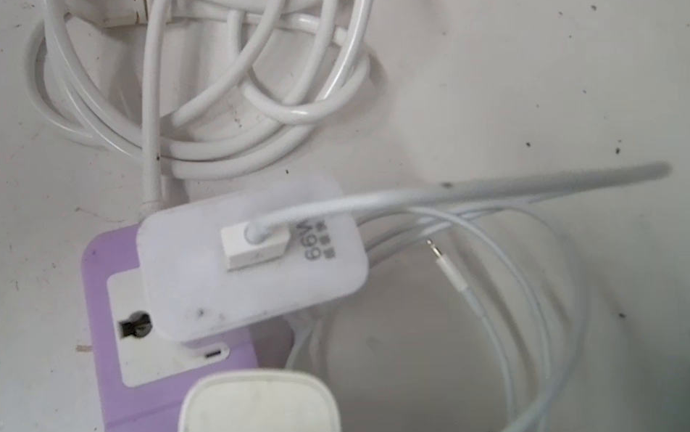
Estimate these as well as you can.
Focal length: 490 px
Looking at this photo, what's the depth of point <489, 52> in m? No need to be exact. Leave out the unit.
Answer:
0.25
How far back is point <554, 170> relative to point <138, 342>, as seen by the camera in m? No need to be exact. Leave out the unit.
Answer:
0.09
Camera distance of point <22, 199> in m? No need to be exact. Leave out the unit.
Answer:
0.18
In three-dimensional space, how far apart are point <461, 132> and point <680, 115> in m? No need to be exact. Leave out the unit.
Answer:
0.11
